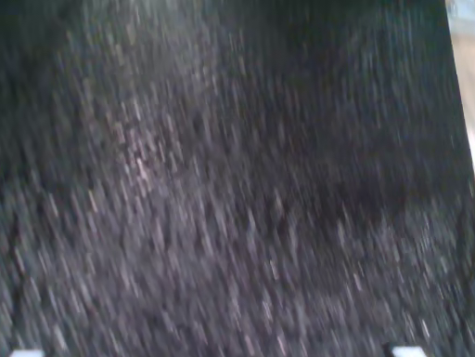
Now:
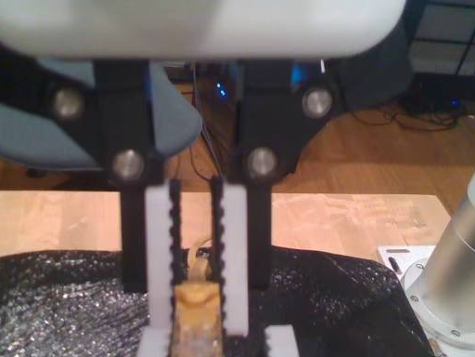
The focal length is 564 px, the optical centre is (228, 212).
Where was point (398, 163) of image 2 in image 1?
out of view
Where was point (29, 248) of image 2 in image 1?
out of view
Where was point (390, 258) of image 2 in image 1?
out of view
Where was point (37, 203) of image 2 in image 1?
out of view
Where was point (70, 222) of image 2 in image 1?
out of view
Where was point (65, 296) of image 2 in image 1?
out of view
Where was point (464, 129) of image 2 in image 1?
out of view
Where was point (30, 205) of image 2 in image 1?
out of view
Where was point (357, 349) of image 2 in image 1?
out of view
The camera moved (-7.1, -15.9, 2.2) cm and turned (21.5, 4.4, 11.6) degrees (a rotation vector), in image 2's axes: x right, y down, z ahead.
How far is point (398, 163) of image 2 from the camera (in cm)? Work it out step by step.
Match in image 1: out of view, so can't triangulate
Depth ≈ 234.5 cm
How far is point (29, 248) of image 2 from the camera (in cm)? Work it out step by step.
Match in image 1: out of view, so can't triangulate
Depth ≈ 63.2 cm
